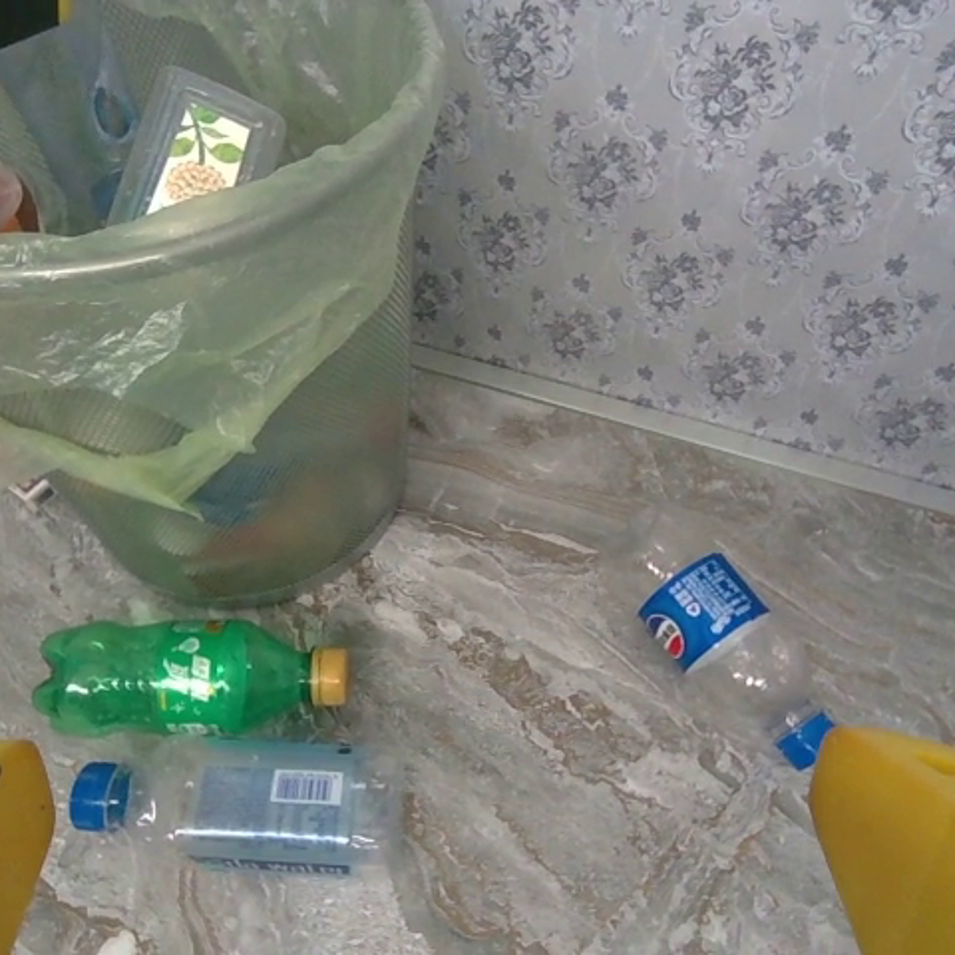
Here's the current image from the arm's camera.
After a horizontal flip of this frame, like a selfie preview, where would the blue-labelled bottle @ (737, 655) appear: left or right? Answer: left
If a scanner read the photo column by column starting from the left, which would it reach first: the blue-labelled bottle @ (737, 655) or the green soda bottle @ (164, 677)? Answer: the green soda bottle
